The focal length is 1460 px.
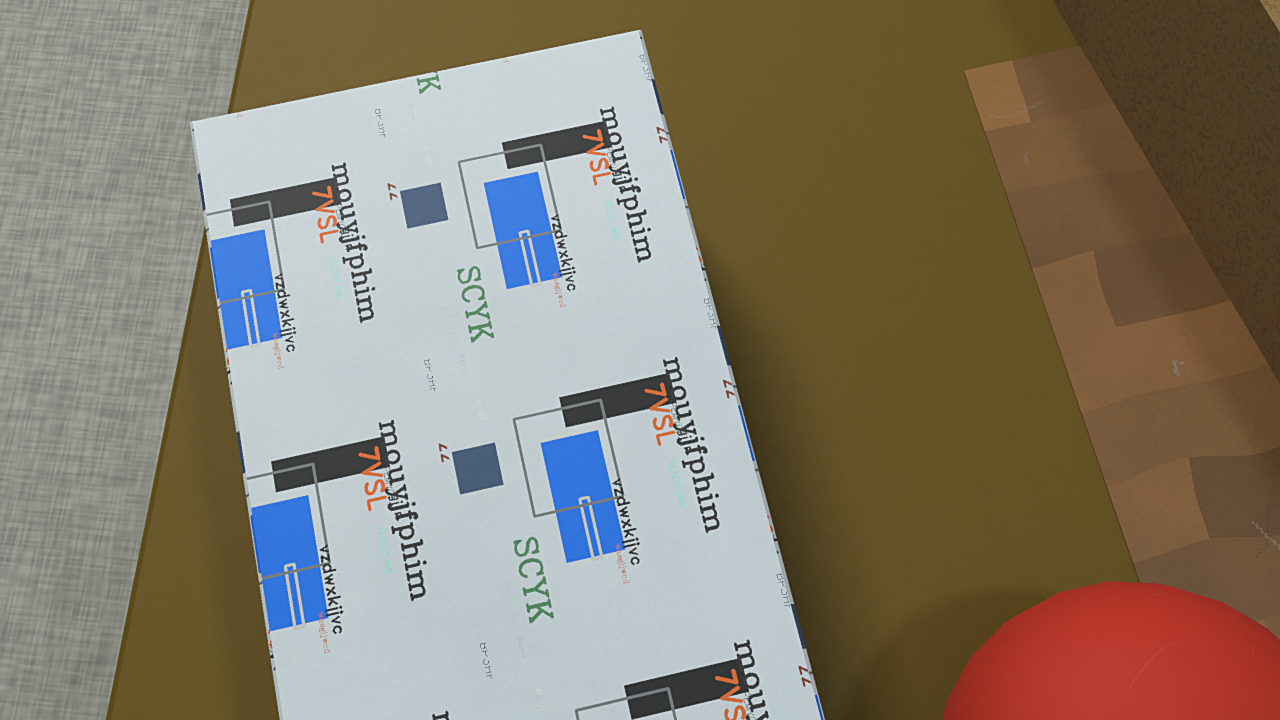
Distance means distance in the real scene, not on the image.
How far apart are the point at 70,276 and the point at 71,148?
13.6 centimetres

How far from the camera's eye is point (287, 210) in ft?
1.012

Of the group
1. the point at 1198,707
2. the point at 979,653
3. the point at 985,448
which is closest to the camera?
the point at 1198,707

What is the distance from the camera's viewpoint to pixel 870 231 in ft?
1.244

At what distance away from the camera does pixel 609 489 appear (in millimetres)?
289

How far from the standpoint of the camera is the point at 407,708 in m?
0.276

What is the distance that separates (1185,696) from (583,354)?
13.2 cm

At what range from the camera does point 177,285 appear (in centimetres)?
139.3

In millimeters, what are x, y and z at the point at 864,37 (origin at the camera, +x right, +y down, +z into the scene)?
(61, -88, 397)

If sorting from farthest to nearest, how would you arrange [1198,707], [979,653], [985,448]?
[985,448], [979,653], [1198,707]

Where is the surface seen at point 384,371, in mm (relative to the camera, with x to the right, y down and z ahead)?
(-52, 2, 297)

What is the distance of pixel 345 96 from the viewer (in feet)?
1.040

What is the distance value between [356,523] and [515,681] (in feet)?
0.145

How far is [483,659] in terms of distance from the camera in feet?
0.914

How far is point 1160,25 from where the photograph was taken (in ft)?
1.163

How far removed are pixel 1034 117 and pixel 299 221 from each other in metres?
0.198

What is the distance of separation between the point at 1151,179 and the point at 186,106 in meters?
1.236

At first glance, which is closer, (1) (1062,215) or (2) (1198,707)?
(2) (1198,707)

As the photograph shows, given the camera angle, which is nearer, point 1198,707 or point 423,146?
point 1198,707

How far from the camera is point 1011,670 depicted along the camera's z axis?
0.287m

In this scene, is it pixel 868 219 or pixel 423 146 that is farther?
pixel 868 219

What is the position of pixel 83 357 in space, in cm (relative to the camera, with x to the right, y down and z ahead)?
(-52.1, -0.2, 137.0)

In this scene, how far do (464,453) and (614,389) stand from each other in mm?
33
